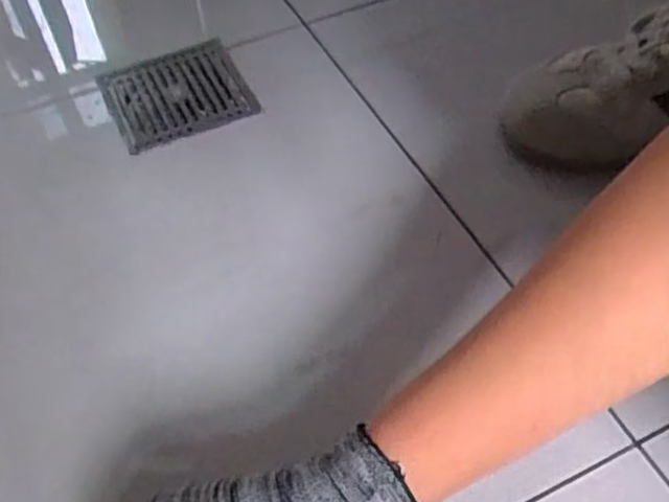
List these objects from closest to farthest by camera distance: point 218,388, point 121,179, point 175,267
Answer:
1. point 218,388
2. point 175,267
3. point 121,179

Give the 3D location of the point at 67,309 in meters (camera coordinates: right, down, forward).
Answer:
(-0.156, 0.034, 0.408)

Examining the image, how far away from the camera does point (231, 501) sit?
26.3 cm

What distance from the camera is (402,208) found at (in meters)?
0.443

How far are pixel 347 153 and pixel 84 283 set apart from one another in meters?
0.194

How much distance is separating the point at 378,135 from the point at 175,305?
189 mm

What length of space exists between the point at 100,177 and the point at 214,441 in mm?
210

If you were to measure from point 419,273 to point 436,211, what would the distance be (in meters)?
0.049

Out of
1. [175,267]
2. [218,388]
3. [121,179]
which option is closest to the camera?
[218,388]

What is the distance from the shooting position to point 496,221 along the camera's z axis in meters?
0.444

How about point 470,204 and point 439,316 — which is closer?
point 439,316

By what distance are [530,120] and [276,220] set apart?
0.175 metres

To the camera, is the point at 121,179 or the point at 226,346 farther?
the point at 121,179

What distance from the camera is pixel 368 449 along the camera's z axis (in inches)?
10.32

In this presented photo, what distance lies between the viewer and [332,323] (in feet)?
1.308

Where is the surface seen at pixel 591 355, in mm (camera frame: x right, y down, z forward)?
(96, 39, 262)

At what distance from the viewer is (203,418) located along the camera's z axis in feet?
1.193

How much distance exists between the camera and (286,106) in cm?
51.7

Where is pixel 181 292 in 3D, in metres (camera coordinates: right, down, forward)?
(-0.091, 0.024, 0.415)

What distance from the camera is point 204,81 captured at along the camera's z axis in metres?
0.537

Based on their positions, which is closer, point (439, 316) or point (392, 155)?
point (439, 316)

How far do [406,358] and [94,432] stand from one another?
167mm

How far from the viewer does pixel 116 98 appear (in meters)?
0.535
